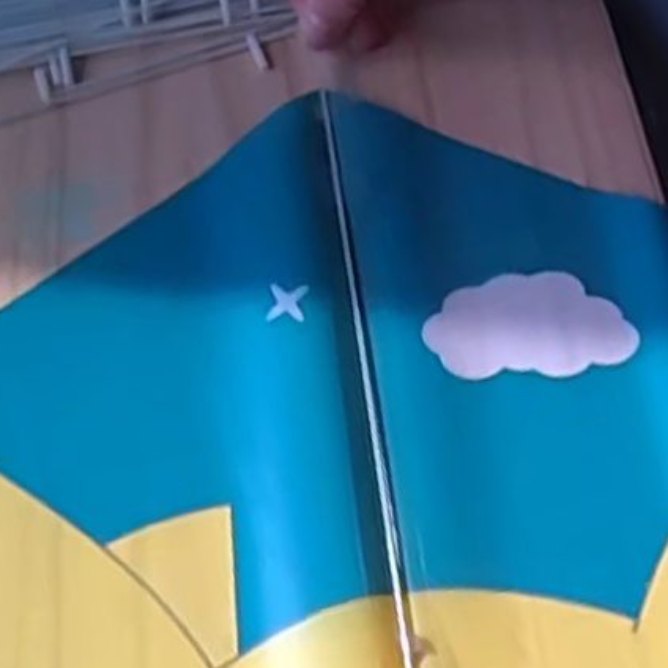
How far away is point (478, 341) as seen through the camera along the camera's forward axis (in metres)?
0.377

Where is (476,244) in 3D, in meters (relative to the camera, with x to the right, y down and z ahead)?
(0.051, -0.033, 0.388)

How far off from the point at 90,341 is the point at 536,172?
6.91 inches

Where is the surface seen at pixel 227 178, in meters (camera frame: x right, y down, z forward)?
(-0.040, -0.059, 0.399)

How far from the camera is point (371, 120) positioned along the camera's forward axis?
0.406 metres

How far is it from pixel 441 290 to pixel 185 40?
153 millimetres

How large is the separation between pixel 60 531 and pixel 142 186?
13.3cm

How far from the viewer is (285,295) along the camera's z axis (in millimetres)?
375

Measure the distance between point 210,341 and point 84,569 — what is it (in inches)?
3.27

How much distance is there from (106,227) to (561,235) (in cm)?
16.9

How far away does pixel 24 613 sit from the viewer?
1.123 ft

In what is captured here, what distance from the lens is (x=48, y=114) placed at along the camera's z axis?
0.420 m

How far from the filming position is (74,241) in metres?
0.400

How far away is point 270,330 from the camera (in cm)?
37.3

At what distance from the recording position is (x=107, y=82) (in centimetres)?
42.4

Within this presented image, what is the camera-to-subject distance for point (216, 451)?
0.360 m

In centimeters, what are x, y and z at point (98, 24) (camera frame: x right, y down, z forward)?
(-9.8, -12.8, 43.0)
